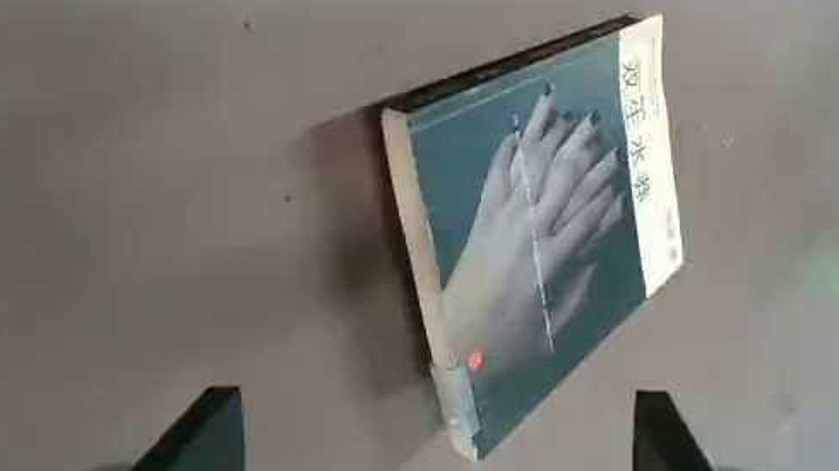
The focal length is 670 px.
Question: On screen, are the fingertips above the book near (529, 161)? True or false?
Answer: False.

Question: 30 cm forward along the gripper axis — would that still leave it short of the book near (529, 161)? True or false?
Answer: False

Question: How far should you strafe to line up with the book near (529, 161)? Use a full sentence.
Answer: Lining my fingers up with the book near (529, 161) takes a sideways move of 0.030 m right.

